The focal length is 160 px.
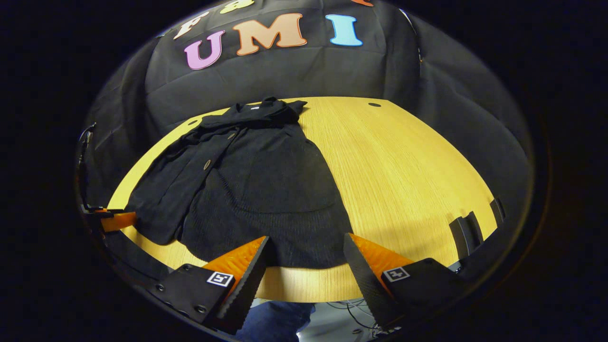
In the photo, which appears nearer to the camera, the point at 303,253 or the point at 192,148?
the point at 303,253

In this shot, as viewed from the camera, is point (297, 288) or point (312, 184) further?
point (312, 184)

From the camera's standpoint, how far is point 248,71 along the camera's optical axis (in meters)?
0.541

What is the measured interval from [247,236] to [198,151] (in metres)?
0.271

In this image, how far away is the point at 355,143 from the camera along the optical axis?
0.296 m

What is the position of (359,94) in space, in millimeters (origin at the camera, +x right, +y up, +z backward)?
(311, 542, -647)

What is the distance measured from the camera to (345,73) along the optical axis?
0.558 m

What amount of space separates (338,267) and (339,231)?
0.149 feet

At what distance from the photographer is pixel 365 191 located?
0.664ft

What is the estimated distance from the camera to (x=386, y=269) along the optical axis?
7.7 cm

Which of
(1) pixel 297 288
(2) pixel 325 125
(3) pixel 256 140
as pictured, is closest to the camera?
(1) pixel 297 288

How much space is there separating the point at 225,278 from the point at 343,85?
0.875 meters

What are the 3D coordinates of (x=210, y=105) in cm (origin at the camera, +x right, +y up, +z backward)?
(-49.0, 50.0, -64.6)

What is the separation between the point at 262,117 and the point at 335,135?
7.01 inches

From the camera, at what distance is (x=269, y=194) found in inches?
8.02

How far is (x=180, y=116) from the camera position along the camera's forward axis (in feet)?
2.141

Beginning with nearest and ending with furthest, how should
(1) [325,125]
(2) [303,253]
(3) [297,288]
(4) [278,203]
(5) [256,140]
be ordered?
(3) [297,288] → (2) [303,253] → (4) [278,203] → (5) [256,140] → (1) [325,125]

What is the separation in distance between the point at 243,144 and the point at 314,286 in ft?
1.008

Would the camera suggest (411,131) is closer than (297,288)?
No

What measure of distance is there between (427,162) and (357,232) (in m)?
0.235

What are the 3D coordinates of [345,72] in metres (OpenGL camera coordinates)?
(0.223, 0.635, -0.553)

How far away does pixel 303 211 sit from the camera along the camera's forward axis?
7.19 inches

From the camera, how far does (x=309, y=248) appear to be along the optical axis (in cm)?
14.9
